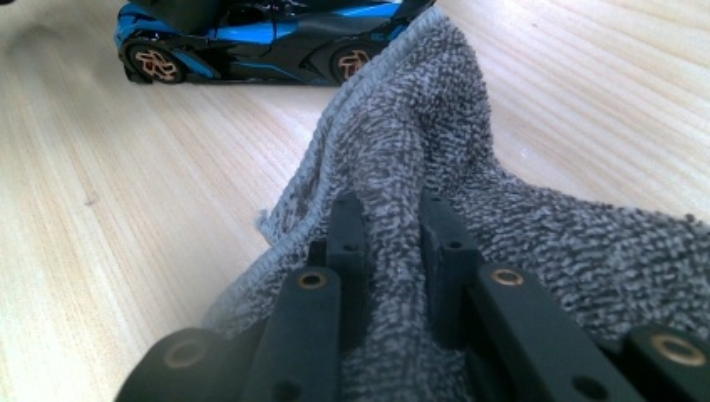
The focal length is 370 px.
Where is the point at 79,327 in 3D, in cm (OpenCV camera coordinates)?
(-8.9, 4.1, 11.7)

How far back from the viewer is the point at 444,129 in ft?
0.324

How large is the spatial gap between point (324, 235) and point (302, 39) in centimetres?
8.5

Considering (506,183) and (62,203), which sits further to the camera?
(62,203)

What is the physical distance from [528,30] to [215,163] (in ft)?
0.463

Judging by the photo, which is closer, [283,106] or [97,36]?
[283,106]

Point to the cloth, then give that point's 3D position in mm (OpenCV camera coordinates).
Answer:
(419, 126), at (17, -19, 95)

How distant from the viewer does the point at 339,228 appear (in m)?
0.075

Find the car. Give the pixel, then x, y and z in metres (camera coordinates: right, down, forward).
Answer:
(260, 37), at (-0.036, -0.063, 0.140)

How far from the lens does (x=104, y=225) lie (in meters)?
0.134

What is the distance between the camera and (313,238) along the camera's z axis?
0.301 feet

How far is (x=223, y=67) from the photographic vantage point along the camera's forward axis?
0.503 feet

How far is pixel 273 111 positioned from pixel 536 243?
111mm

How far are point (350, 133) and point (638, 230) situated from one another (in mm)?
70

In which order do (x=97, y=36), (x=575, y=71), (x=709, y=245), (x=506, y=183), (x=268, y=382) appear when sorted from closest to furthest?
(x=268, y=382) → (x=709, y=245) → (x=506, y=183) → (x=575, y=71) → (x=97, y=36)

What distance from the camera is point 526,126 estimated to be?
13.2 cm

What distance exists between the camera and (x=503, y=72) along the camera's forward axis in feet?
0.474

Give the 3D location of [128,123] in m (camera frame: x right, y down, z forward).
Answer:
(-0.099, -0.034, 0.158)

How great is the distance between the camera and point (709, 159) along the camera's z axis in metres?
0.117
